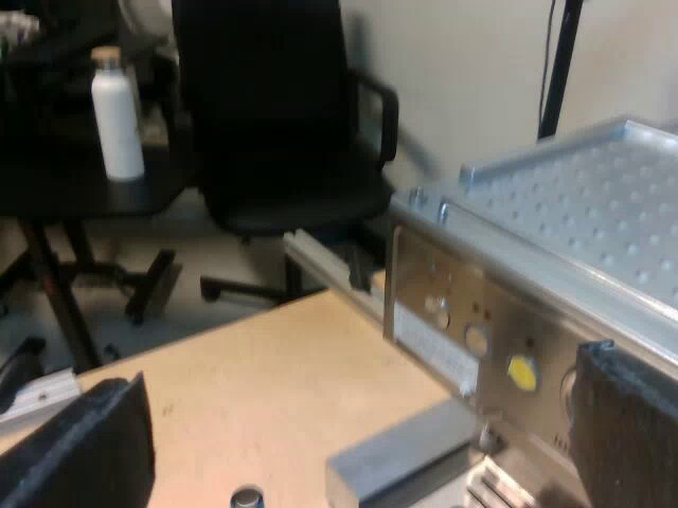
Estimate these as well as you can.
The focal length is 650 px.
Input: what is distance of the black office chair at (286, 127) to the camera
I need it in m. Reply in plain English.
Output: About 1.784 m.
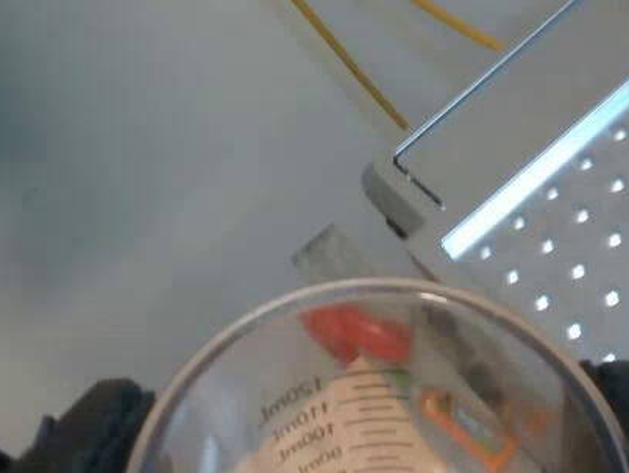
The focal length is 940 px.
Input: what is distance of the spot at pixel (319, 147) to the camera
I need it in m. Reply in plain English.
Output: About 1.286 m.
